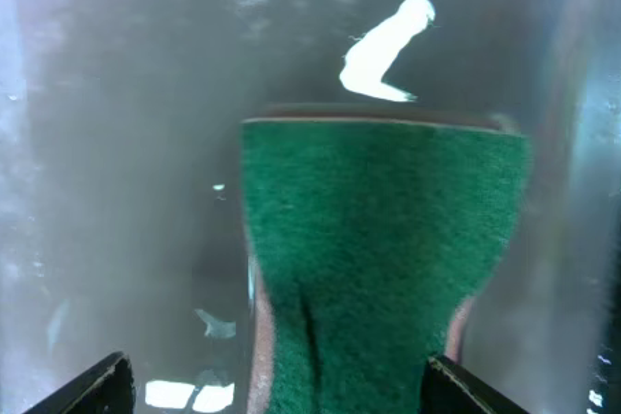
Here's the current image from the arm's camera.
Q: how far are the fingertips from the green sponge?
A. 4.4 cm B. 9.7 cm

A.

